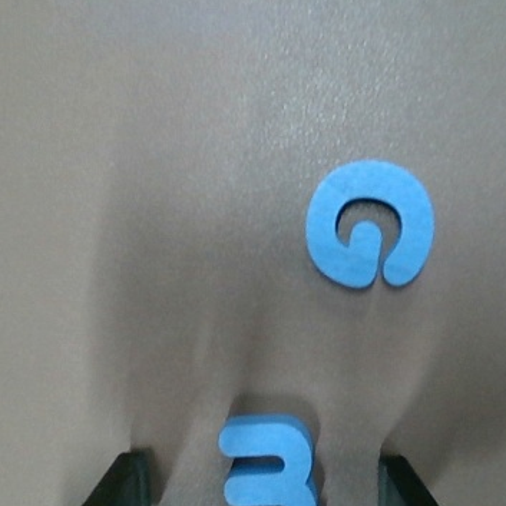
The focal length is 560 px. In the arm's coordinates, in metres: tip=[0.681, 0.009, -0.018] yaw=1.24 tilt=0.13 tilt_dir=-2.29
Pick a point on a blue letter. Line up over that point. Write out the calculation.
Blue letter: pixel (370, 179)
Where the gripper would land: (264, 470)
Offset right in the image ≈ 0.032 m
Offset up in the image ≈ 0.083 m
Image right, in the arm's axes = (cos(yaw), sin(yaw)) = (cos(1.24), sin(1.24)) = (0.325, 0.946)
Image up, in the arm's axes = (-sin(yaw), cos(yaw)) = (-0.946, 0.325)
Move = offset right * image right + offset up * image up = 0.032 * (0.325, 0.946) + 0.083 * (-0.946, 0.325) = (-0.068, 0.057) m
New position = tip + move = (0.681, 0.009) + (-0.068, 0.057) = (0.613, 0.066) m
Length of the move = sqrt((-0.068)^2 + 0.057^2) = 0.089 m
Already lined up (within 0.02 m)? 0.089 >= 0.02, so no
